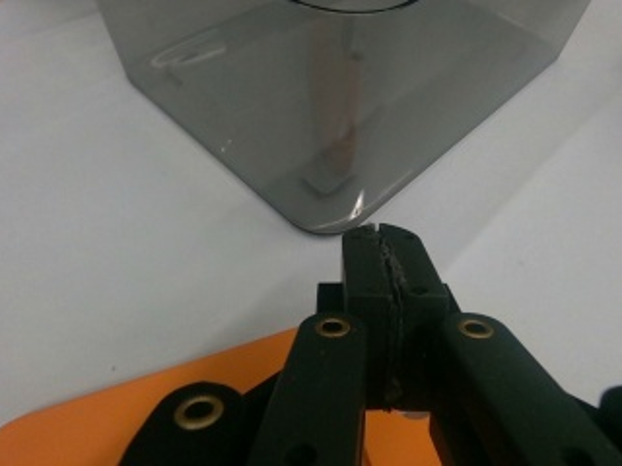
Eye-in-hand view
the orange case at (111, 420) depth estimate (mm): 142
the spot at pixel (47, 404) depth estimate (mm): 145
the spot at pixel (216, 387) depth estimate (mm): 61
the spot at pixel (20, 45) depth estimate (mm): 250
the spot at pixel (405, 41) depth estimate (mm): 128
